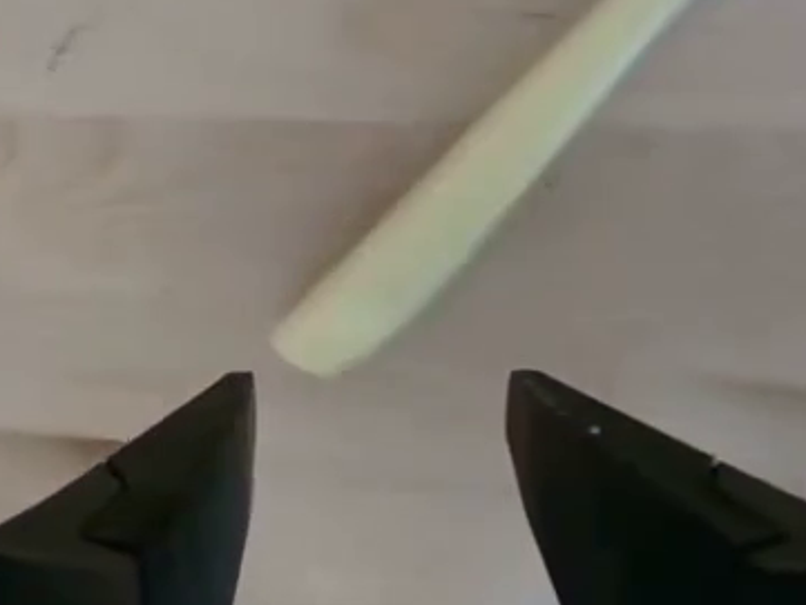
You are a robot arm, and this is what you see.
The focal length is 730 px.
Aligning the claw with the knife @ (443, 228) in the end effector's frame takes seventeen millimetres to the right and thirteen millimetres up.
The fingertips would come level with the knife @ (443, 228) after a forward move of forty-nine millimetres.
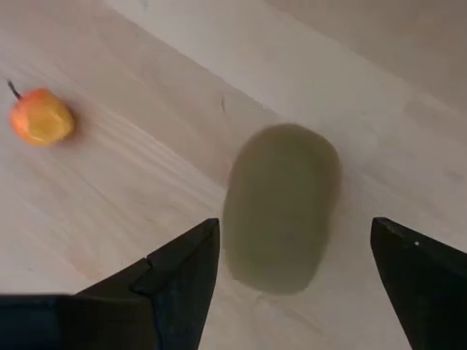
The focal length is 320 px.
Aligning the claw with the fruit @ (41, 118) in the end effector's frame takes one hundred thirty-one millimetres to the left and twenty-seven millimetres up.
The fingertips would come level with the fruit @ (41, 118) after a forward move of seventy-three millimetres.
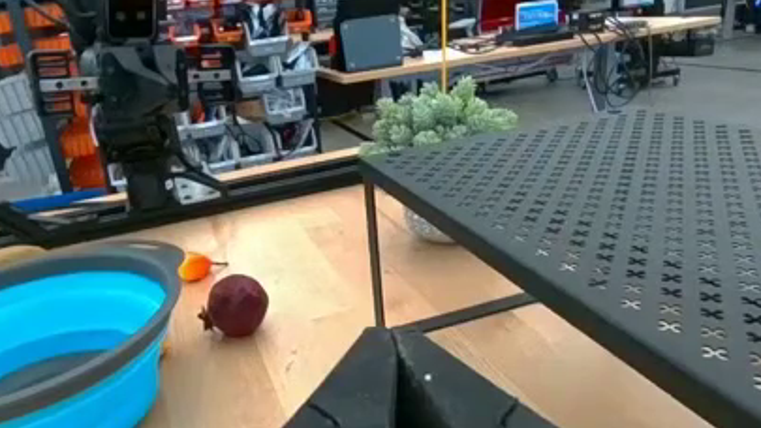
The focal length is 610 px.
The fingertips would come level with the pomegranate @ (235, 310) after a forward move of two hundred sixty-three millimetres.
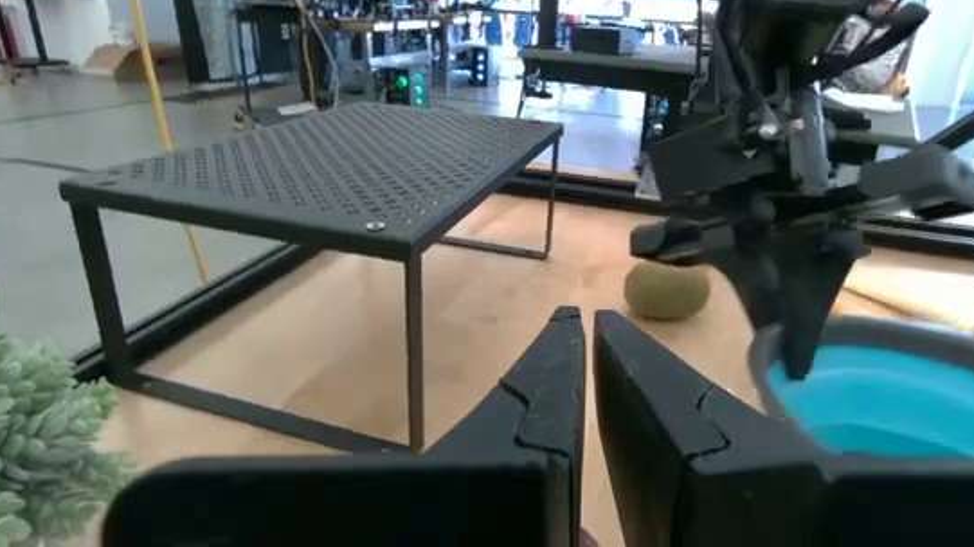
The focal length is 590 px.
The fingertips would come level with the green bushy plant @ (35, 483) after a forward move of fifty-four millimetres.
